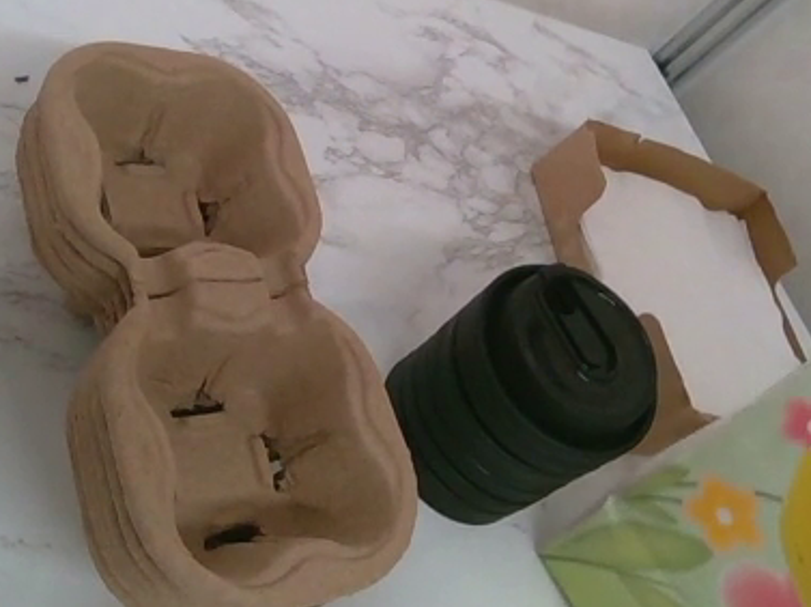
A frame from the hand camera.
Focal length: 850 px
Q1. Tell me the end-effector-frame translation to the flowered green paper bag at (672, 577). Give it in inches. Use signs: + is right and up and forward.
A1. 4.9, -8.7, 6.2

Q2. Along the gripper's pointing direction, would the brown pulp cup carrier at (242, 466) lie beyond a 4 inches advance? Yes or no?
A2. yes

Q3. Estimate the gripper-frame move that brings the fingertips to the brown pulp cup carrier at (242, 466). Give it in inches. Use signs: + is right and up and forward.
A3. -1.8, -6.1, 6.0

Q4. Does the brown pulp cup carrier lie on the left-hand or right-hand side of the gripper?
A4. left

